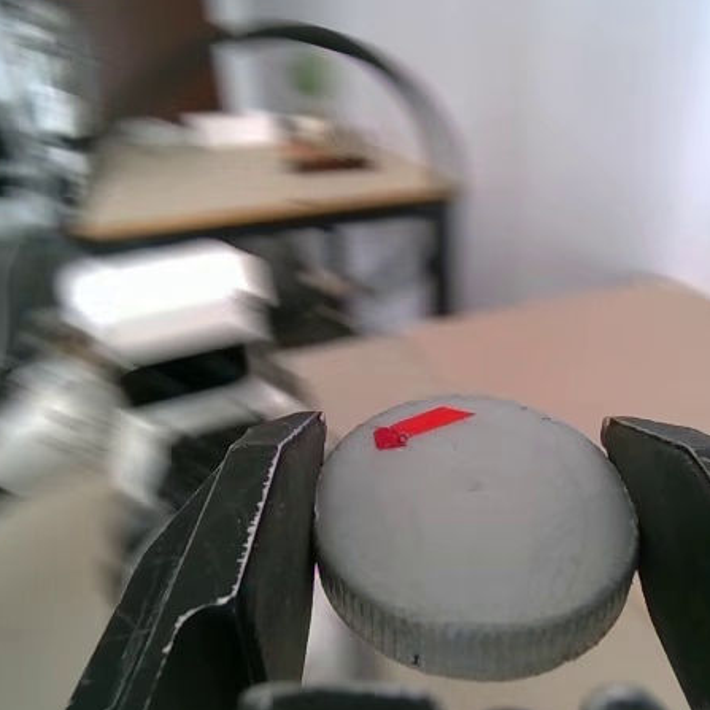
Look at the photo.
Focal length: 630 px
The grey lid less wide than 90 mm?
Yep
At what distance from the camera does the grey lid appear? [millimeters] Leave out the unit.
82
